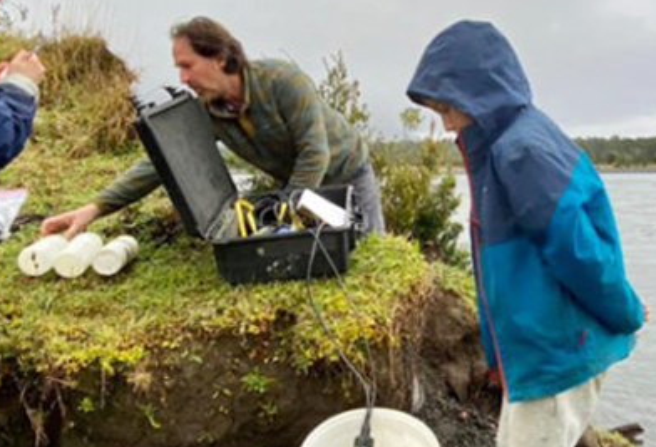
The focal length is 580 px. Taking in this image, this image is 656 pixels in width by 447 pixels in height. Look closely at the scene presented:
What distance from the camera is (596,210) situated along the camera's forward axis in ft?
5.52

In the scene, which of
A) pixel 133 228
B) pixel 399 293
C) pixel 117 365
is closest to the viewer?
pixel 117 365

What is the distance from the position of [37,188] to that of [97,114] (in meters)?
1.93

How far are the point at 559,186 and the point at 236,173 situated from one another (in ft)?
16.0

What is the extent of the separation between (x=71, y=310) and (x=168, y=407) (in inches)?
25.5

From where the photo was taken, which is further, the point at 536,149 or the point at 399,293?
the point at 399,293

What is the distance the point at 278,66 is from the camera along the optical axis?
3.09m

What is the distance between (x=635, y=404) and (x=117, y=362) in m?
5.24

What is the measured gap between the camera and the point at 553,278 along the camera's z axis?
5.47 feet

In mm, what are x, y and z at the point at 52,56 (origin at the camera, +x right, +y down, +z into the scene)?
(-3545, -2137, 7251)

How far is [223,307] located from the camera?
2319 millimetres

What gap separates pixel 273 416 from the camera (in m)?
2.29

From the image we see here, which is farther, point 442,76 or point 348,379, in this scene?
point 348,379

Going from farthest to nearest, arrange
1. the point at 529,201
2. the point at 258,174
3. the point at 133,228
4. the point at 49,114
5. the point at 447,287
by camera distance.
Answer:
the point at 49,114 → the point at 258,174 → the point at 447,287 → the point at 133,228 → the point at 529,201

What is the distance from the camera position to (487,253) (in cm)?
176

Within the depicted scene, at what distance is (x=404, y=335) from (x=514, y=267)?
0.84 meters

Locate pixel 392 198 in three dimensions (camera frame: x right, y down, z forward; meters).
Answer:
(0.71, -0.27, 6.85)

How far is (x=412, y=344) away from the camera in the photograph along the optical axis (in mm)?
2601

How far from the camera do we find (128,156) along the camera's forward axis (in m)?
5.96

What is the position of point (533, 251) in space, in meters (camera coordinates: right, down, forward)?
(0.56, 0.09, 1.68)

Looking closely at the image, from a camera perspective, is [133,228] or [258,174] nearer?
[133,228]

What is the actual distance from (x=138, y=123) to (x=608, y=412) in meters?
5.12

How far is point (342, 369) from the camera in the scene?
2227 millimetres
